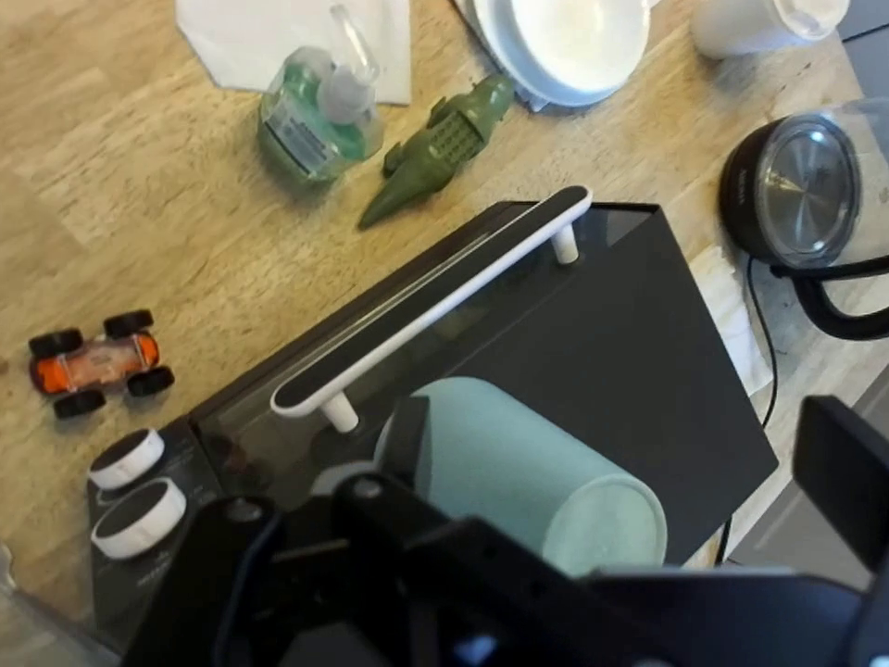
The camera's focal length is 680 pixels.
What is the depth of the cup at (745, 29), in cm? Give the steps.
Real span ≈ 13.0 cm
Edge pixels: (691, 29), (834, 29)
Span in pixels = 834 - 691 = 143 px
Distance from the camera = focal length · real span / span in pixels = 680 · 13.0 / 143 = 61.8 cm
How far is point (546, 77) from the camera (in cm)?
54.5
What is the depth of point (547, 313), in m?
0.371
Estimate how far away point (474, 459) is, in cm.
26.5
